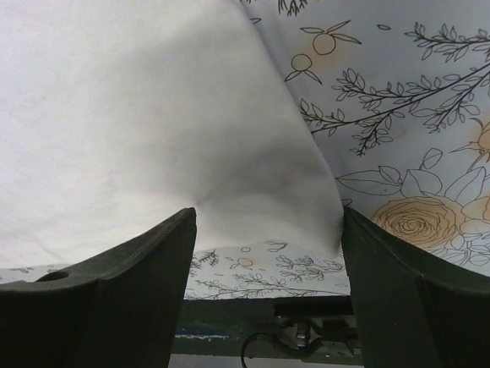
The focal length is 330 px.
For the fingers to line up with the cloth at column 147, row 107, the hand should shift 45mm left.
Counting only the direction the gripper points, the cloth at column 147, row 107 is ahead of the jaw tips by 16mm.
